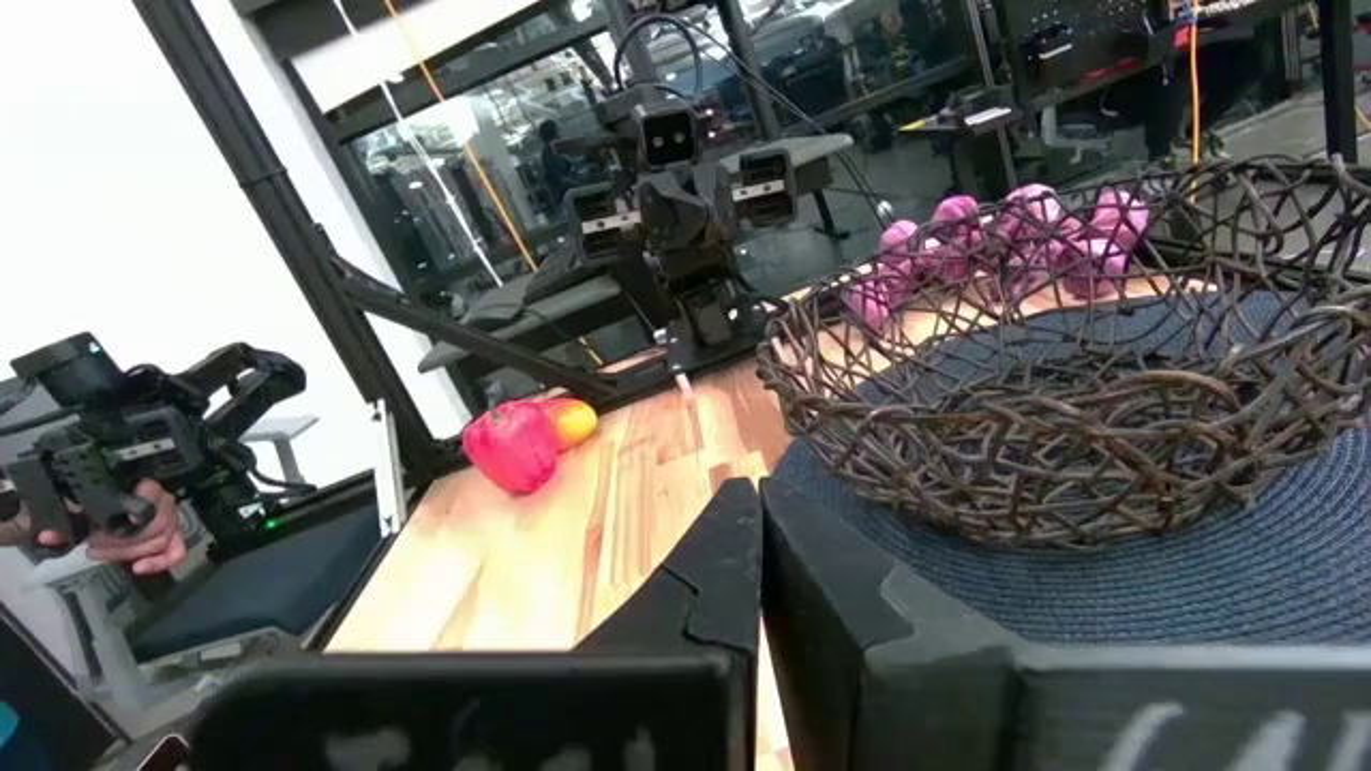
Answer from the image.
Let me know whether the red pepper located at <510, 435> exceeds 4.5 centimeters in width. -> Yes
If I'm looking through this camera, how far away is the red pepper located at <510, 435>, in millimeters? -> 631 millimeters
